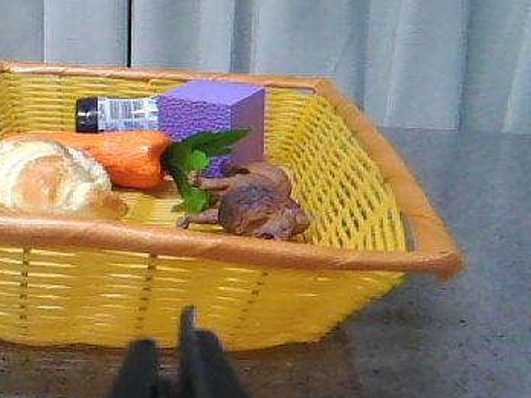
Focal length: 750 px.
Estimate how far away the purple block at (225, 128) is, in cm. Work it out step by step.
True span ≈ 7.8 cm
Edge pixels: (159, 128), (263, 128)
Span in pixels = 263 − 159 = 104 px
Distance = focal length × true span ÷ span in pixels = 750 × 7.8 ÷ 104 = 56.2 cm
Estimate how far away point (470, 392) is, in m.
0.315
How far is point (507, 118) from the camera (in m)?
0.757
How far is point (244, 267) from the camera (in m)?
0.265
